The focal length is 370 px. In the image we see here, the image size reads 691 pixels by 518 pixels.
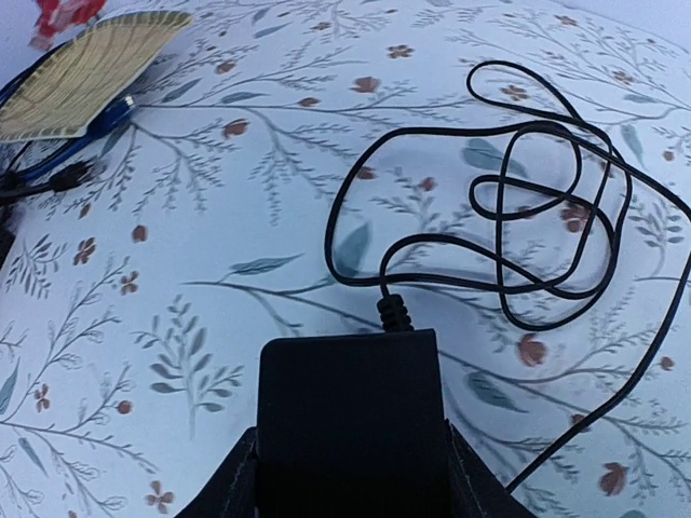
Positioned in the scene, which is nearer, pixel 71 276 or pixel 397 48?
pixel 71 276

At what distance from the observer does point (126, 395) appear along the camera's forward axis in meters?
0.121

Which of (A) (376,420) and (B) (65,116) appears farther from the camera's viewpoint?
(B) (65,116)

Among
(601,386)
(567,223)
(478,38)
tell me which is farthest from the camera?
(478,38)

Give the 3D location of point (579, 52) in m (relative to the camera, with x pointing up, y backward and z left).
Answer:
(0.136, -0.184, -0.154)

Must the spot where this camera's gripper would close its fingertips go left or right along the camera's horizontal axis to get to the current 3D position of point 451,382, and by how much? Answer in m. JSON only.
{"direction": "right", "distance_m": 0.032}

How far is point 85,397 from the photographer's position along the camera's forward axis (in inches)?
4.83

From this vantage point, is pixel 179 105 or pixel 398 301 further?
pixel 179 105

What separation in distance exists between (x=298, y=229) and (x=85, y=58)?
337mm

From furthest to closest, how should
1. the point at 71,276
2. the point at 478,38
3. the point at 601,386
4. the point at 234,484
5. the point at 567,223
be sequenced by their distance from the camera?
the point at 478,38 → the point at 71,276 → the point at 567,223 → the point at 601,386 → the point at 234,484

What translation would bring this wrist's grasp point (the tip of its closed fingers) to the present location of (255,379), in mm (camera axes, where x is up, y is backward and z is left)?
(10, -26, 33)

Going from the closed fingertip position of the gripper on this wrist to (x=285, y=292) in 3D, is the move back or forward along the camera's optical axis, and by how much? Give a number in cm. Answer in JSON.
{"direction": "forward", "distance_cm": 4.0}

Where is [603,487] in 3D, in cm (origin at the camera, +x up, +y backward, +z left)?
(-7.5, -8.3, -8.3)

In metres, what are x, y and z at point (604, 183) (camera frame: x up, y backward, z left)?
(0.033, -0.135, -0.115)

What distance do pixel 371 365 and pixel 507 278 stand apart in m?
0.069

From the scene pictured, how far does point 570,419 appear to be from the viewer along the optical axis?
9.7 centimetres

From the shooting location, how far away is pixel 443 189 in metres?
0.145

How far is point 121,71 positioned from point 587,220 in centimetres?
30.3

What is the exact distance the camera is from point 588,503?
8.2 cm

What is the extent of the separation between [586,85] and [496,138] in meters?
0.085

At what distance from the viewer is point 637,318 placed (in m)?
0.107

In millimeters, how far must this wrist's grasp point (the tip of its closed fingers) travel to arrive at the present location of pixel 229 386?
50

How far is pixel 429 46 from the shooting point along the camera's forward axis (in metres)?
0.197

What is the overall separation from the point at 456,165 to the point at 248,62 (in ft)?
0.525

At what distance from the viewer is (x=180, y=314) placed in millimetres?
135

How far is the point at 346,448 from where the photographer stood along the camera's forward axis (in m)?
0.072
